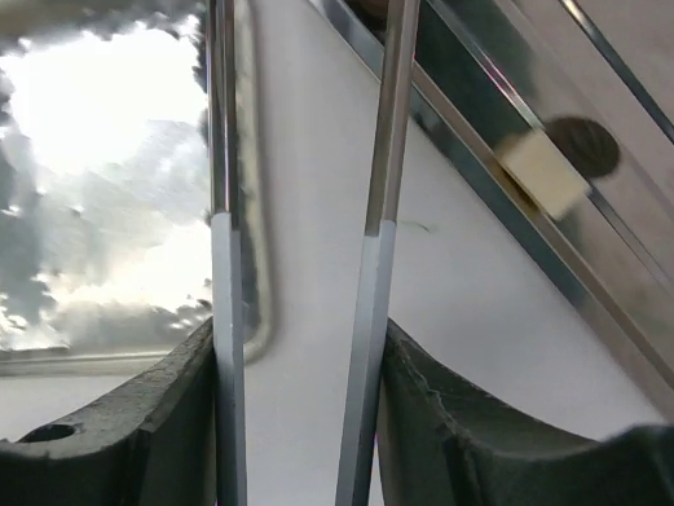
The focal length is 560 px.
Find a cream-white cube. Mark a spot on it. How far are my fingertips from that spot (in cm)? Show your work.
Where the fingertips would meet: at (299, 326), depth ≈ 15.0 cm
Cream-white cube: at (534, 163), depth ≈ 24.5 cm
Ahead = object depth - fingertip depth = 24.5 - 15.0 = 9.5 cm
Right of the fingertips ≈ 10.2 cm
Down from the fingertips ≈ -6.1 cm
Total distance = √(ahead² + right² + down²) = √(9.5² + 10.2² + (-6.1)²) = 15.2 cm
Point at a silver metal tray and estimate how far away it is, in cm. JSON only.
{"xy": [31, 99], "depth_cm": 25.8}
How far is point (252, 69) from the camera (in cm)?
25.2
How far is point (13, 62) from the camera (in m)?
0.255
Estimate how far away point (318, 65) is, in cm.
25.4
